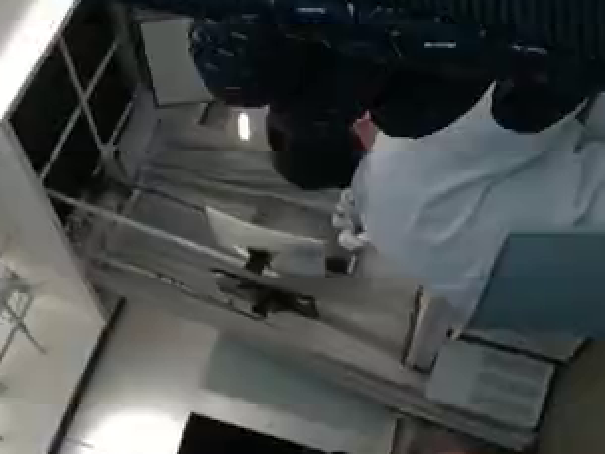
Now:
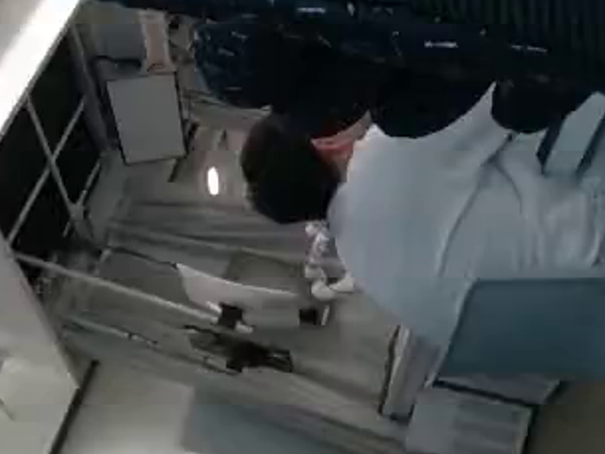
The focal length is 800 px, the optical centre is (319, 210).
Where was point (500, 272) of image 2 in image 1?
[534, 228]
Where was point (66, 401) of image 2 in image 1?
[94, 337]
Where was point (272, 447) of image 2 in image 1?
[295, 391]
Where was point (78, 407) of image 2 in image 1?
[105, 344]
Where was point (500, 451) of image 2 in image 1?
[521, 405]
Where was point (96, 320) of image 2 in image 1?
[125, 259]
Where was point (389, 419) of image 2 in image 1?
[412, 369]
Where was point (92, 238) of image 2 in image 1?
[122, 179]
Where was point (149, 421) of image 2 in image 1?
[175, 360]
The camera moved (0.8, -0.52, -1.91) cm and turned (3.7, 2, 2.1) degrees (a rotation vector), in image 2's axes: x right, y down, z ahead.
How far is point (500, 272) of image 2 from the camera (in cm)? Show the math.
Match in image 1: (534, 228)
Lens distortion: small
Without the rotation = (534, 228) rotated by (-3.7, -2, -2.1) degrees = (506, 272)
Shift in x = 506 - 500 = 6 px, too small to triangulate
Depth ≈ 130.5 cm
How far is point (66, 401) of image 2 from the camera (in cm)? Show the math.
Match in image 1: (94, 337)
Lens distortion: small
Without the rotation = (94, 337) rotated by (-3.7, -2, -2.1) degrees = (66, 401)
Shift in x = 66 - 66 = 0 px, too small to triangulate
Depth ≈ 449.4 cm
